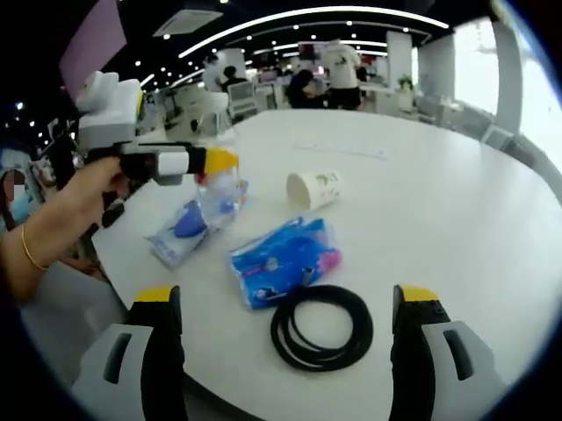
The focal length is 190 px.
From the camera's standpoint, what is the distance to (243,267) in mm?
201

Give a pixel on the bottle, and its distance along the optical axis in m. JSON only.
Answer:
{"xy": [218, 184], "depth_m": 0.207}

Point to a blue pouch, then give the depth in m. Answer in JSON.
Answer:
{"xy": [183, 230], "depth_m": 0.299}

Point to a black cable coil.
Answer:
(320, 326)

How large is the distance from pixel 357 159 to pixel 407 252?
29.0 centimetres

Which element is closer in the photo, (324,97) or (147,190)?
(147,190)

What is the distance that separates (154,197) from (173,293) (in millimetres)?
465

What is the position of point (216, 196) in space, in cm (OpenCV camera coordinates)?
(-8.2, -1.3, 21.3)

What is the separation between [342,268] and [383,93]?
2.992 metres

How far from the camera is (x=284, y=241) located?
0.734 ft

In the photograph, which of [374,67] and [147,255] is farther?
[374,67]

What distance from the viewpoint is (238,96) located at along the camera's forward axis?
250.0 centimetres

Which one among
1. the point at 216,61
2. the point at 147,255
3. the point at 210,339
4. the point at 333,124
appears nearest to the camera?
the point at 210,339

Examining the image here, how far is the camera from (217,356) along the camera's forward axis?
146mm

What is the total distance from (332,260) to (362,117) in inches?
32.30

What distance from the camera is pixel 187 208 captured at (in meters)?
0.347

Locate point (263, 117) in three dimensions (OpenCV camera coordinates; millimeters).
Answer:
(-113, -489, 935)

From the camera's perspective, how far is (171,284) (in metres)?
0.223

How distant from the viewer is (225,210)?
22.6 cm

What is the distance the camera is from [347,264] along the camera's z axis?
0.225 meters

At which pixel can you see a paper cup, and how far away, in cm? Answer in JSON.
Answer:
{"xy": [313, 189], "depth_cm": 26.2}

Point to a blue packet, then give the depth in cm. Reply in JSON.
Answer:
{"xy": [285, 259], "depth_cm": 22.1}
